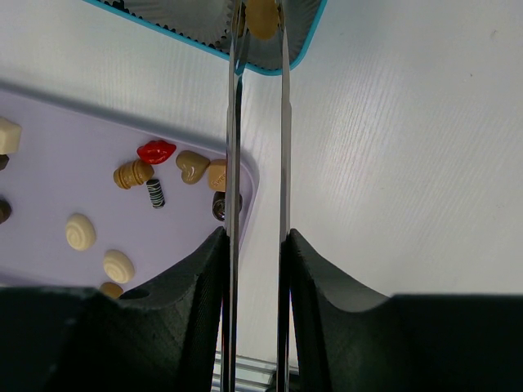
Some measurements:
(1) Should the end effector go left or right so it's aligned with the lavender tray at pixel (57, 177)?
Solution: Left.
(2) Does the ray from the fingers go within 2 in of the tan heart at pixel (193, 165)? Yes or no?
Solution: No.
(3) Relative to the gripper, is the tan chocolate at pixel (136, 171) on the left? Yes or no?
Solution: Yes.
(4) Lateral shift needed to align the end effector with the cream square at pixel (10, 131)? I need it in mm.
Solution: Left by 210 mm.
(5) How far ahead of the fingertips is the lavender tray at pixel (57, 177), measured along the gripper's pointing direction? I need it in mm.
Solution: Approx. 118 mm.
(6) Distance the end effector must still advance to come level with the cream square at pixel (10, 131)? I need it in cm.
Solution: Approx. 13.0 cm.
